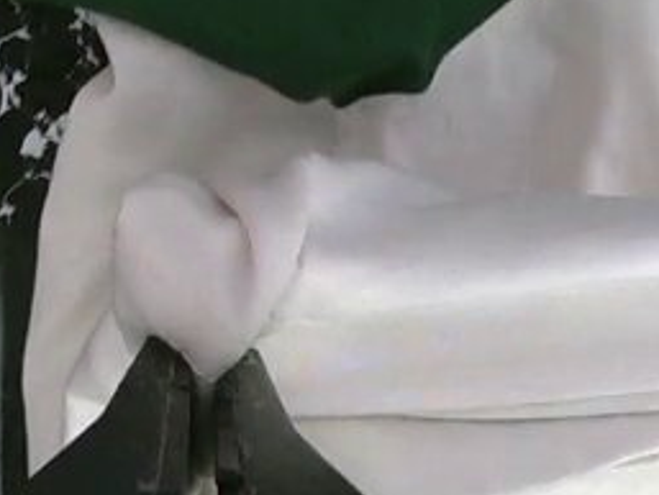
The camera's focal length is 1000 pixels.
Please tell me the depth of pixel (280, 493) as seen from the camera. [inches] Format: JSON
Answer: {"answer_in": 3.5}
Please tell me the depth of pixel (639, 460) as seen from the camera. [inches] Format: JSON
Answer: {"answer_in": 7.5}
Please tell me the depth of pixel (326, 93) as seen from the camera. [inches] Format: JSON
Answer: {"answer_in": 10.4}
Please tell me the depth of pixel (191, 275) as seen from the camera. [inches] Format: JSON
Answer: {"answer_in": 5.3}
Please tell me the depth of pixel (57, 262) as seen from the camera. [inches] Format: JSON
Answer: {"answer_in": 10.5}
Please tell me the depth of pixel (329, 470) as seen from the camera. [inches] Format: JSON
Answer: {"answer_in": 3.7}
